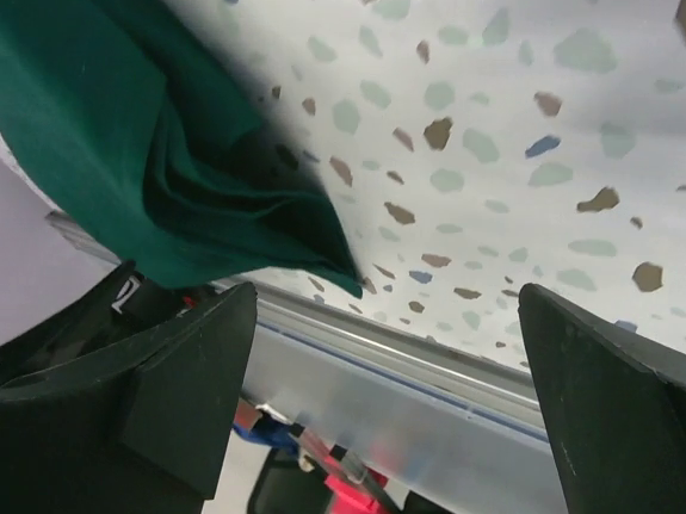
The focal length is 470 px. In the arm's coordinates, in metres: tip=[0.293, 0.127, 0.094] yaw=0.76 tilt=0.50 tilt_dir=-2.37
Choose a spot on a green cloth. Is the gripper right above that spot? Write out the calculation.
Green cloth: at (123, 119)
Going straight down, the gripper lands at: (487, 139)
Offset right in the picture: about -0.146 m
Offset up in the picture: about 0.000 m
Picture right, in the arm's axes = (cos(yaw), sin(yaw)) = (cos(0.76), sin(0.76)) = (0.725, 0.689)
Picture up, in the arm's axes = (-sin(yaw), cos(yaw)) = (-0.689, 0.725)
Move = offset right * picture right + offset up * picture up = -0.146 * (0.725, 0.689) + 0.000 * (-0.689, 0.725) = (-0.106, -0.101) m
New position = tip + move = (0.293, 0.127) + (-0.106, -0.101) = (0.187, 0.026) m
Distance to move = sqrt((-0.106)^2 + (-0.101)^2) = 0.146 m
Lined up (within 0.02 m)? 0.146 >= 0.02, so no
